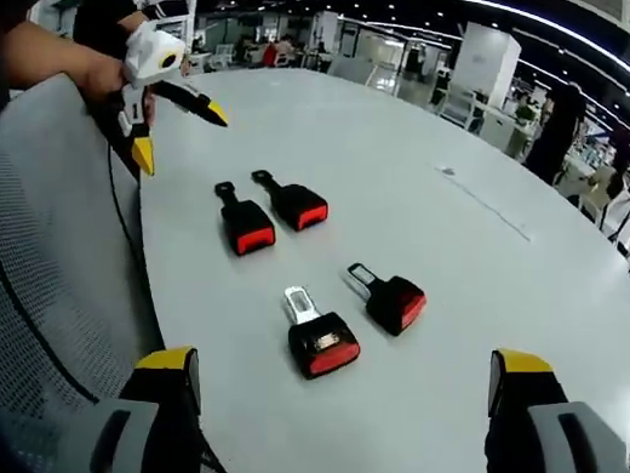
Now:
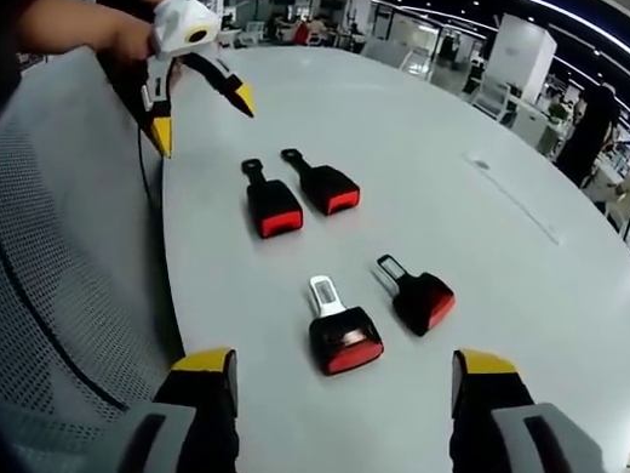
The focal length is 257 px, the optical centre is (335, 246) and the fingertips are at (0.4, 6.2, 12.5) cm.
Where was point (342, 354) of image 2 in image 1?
[320, 357]
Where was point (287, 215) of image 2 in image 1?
[260, 232]
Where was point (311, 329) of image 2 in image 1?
[290, 336]
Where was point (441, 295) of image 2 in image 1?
[412, 296]
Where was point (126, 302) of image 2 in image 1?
[112, 315]
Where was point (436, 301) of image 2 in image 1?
[408, 302]
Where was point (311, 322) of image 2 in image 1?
[289, 329]
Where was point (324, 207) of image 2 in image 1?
[294, 223]
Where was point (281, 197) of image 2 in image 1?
[254, 215]
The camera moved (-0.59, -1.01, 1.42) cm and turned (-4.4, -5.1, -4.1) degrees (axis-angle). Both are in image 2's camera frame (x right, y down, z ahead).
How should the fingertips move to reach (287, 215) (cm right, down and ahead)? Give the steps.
In image 1: (260, 232)
Lens distortion: small
With the camera's turn undone = (260, 232) rotated by (4.4, 5.1, 4.1) degrees = (286, 208)
Parallax in y = 208 - 215 = -7 px, too small to triangulate
Depth ≈ 26.3 cm
Right of the camera = (x - centre x) · depth / focal length = (287 - 335) · 26.3 / 257 = -4.9 cm
Down from the camera = (y - centre y) · depth / focal length = (215 - 246) · 26.3 / 257 = -3.2 cm
Offset = (right, down, depth) - fingertips = (-4.9, -3.2, 26.3) - (0.4, 6.2, 12.5) = (-5.3, -9.4, 13.8) cm
If I closed now, would that point be between the fingertips? no
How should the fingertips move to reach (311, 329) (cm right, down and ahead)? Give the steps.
In image 1: (290, 336)
Lens distortion: small
With the camera's turn undone = (290, 336) rotated by (4.4, 5.1, 4.1) degrees = (309, 311)
Parallax in y = 311 - 329 = -18 px
Pixels from centre = 311 - 246 = 65 px
Depth = (focal length · move down - pixels from centre · move ahead) / parallax = (257 · (-1.01) - 65 · 1.42) / (-18) = (-259.57 - 92.3) / (-18) = -351.87 / (-18) = 19.5 cm
Right of the camera ≈ -1.9 cm
Down from the camera ≈ 6.6 cm
Offset = (right, down, depth) - fingertips = (-1.9, 6.6, 19.5) - (0.4, 6.2, 12.5) = (-2.3, 0.4, 7.0) cm
If I closed now, would that point be between the fingertips? no
